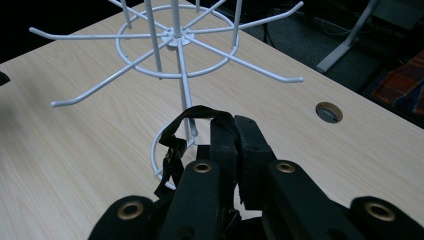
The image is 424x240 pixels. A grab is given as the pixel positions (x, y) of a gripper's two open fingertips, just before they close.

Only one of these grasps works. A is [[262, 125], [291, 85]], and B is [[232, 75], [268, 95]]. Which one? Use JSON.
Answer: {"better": "A", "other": "too_narrow"}

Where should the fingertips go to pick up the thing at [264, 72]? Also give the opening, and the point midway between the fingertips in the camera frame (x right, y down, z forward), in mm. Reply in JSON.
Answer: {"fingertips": [[247, 101], [252, 71]], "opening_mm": 33, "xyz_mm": [30, -27, 169]}

